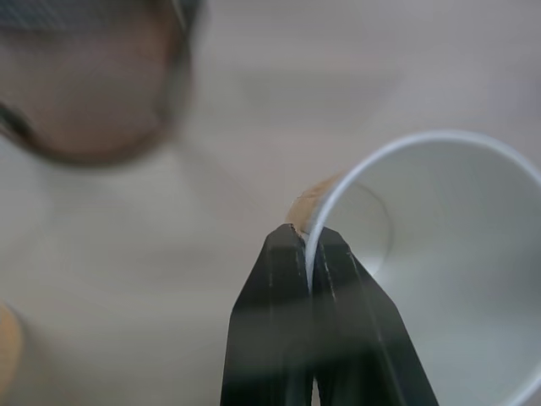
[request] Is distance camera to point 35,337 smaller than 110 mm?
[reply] no
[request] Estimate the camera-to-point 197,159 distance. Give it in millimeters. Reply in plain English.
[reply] It's about 203 mm away.
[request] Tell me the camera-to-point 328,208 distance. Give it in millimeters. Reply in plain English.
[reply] Estimated at 79 mm.
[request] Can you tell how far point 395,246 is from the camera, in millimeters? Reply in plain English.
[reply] I'd say 146 mm.
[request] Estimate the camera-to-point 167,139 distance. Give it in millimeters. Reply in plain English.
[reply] Its depth is about 197 mm.
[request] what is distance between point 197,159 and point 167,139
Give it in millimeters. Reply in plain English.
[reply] Roughly 21 mm.
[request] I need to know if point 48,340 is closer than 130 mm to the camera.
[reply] no
